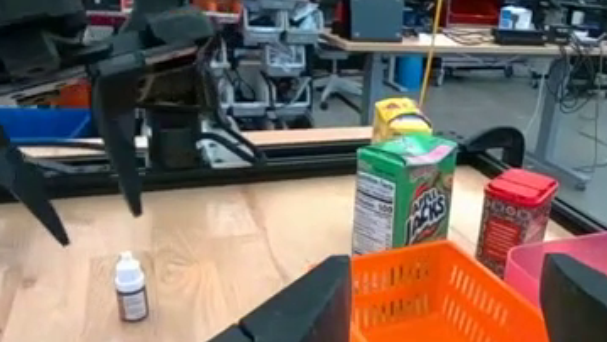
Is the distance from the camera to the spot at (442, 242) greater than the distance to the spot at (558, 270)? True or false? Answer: True
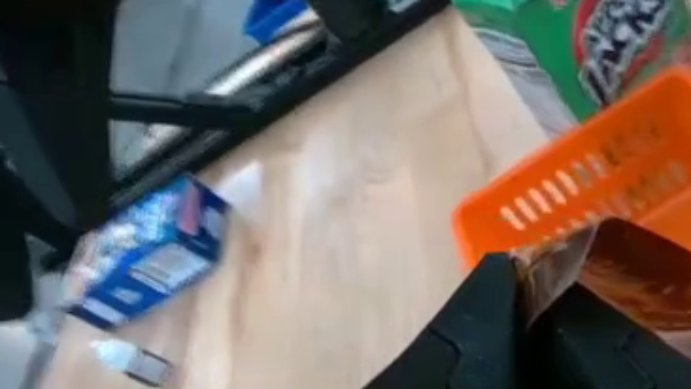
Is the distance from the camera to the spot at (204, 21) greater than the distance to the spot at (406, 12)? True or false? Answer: True
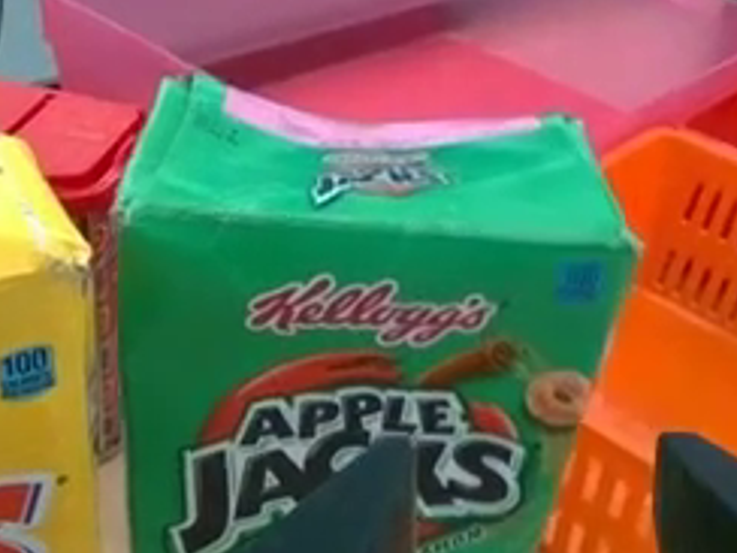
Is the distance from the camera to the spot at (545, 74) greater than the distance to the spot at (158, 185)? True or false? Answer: True
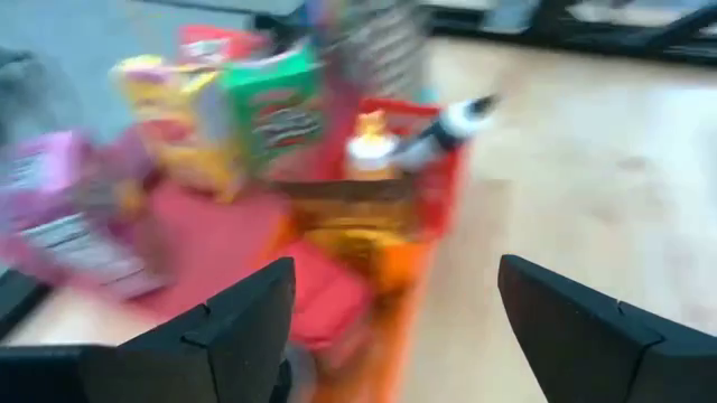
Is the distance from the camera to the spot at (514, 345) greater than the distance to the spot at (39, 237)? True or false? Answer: True
